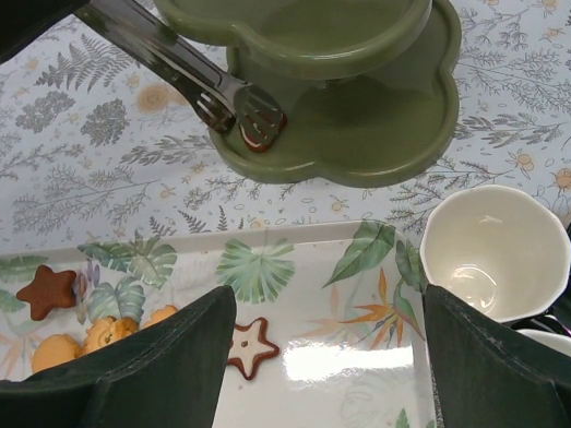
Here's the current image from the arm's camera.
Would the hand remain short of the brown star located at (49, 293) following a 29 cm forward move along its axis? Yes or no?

no

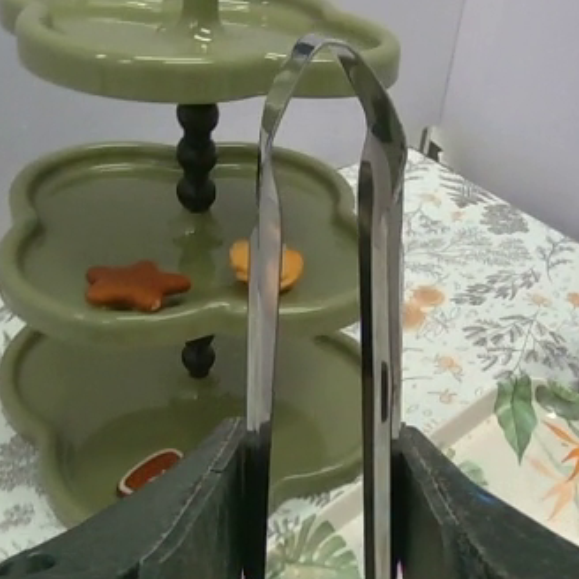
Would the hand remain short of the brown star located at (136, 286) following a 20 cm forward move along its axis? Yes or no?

no

